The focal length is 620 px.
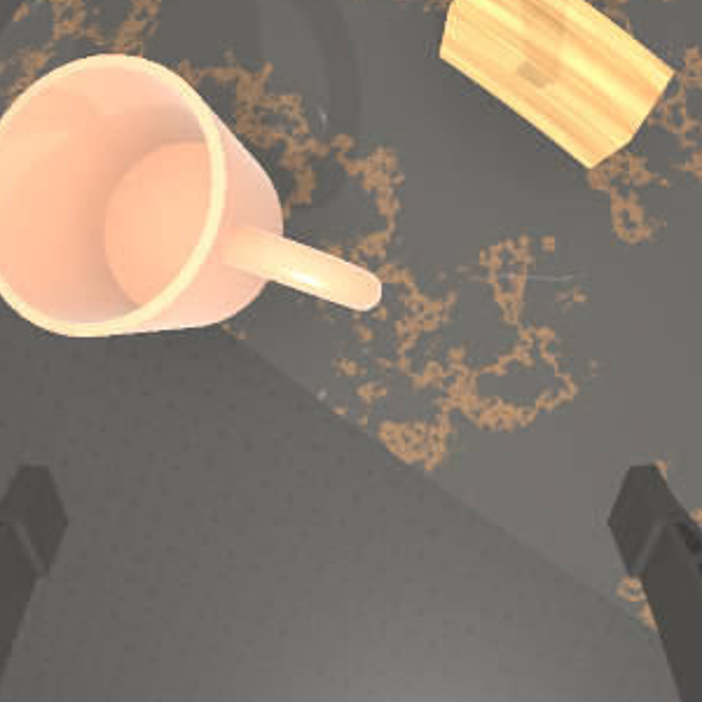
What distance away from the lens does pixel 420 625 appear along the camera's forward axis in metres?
0.210

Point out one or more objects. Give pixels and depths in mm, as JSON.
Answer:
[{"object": "mug", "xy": [134, 209], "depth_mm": 200}, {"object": "block", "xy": [553, 57], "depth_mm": 157}]

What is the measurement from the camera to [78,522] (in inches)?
8.44

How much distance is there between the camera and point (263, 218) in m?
0.169

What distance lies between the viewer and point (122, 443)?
0.692 feet

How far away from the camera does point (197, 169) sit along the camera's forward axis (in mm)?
198

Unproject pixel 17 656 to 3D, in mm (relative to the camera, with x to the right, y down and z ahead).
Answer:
(-142, 136, 221)

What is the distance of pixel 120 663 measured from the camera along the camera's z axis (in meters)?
0.218

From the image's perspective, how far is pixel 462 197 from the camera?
0.198 m

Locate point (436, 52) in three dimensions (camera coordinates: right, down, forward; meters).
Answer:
(0.030, -0.102, 0.195)

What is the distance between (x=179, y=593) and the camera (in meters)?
0.214
